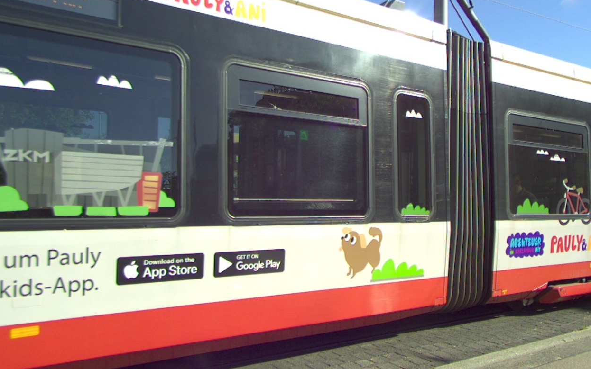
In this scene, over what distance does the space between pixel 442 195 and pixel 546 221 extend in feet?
6.22

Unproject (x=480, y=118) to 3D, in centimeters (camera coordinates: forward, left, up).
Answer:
(543, -215, 74)

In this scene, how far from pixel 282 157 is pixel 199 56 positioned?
2.84 m

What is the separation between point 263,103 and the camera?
3.74m

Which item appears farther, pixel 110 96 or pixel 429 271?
pixel 110 96

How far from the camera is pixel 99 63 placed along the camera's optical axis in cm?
484

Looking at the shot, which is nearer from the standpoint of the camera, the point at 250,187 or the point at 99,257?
the point at 99,257

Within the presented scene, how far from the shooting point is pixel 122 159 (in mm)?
3214

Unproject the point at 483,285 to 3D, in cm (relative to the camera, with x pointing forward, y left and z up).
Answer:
(548, -222, -115)

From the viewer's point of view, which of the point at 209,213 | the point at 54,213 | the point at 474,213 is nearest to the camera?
the point at 54,213

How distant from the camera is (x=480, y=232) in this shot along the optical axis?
5.43 meters

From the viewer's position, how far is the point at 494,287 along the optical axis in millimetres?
5539

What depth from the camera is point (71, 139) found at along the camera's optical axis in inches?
120

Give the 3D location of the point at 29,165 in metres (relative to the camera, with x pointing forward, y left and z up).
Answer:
(2.94, 1.67, 0.12)

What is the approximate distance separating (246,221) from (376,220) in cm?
137

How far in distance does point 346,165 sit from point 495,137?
221 centimetres

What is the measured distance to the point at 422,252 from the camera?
15.6 feet

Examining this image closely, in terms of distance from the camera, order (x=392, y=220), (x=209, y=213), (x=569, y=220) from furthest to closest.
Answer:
1. (x=569, y=220)
2. (x=392, y=220)
3. (x=209, y=213)

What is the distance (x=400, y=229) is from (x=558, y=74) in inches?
138

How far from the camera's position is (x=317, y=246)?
402cm

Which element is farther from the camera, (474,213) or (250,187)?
(474,213)

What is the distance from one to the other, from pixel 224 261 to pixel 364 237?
55.7 inches

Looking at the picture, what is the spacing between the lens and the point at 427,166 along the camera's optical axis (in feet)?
17.4
